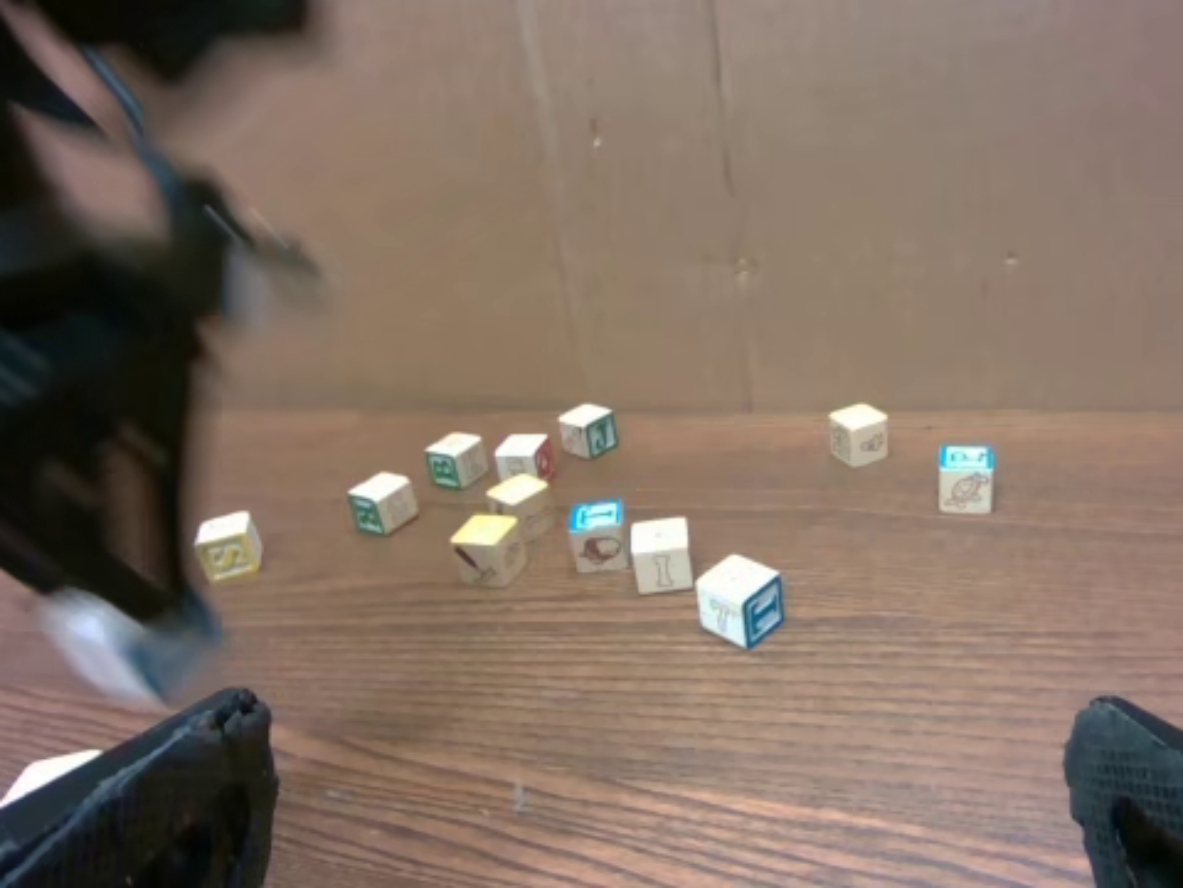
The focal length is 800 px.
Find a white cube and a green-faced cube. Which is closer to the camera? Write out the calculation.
White cube: pixel (740, 583), depth ≈ 39.0 cm
Green-faced cube: pixel (385, 509), depth ≈ 53.6 cm
Comparison: 39.0 < 53.6
Answer: white cube
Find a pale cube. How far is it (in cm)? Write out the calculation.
Pixel: (659, 538)
Edge pixels: (656, 522), (665, 590)
Size in the image = √((665 − 656)² + (590 − 522)²) = 69 px
Real size ≈ 3.8 cm
Distance from the camera = focal length × real size ÷ size in the image = 800 × 3.8 ÷ 69 = 44.1 cm
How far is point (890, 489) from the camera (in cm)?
51.0
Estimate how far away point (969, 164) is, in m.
0.530
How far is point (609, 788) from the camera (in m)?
0.324
